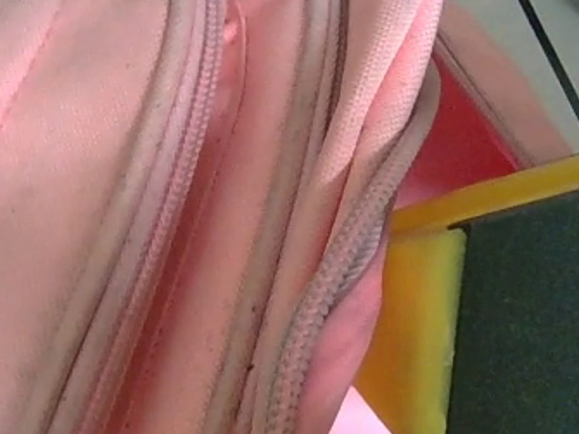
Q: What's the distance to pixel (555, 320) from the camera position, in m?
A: Close to 0.092 m.
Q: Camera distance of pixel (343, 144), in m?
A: Somewhere near 0.104 m.
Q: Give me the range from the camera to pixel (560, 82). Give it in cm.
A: Close to 26.9 cm.
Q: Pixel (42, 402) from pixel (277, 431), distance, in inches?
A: roughly 2.1 in
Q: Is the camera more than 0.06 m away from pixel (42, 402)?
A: Yes
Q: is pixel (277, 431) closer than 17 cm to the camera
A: Yes
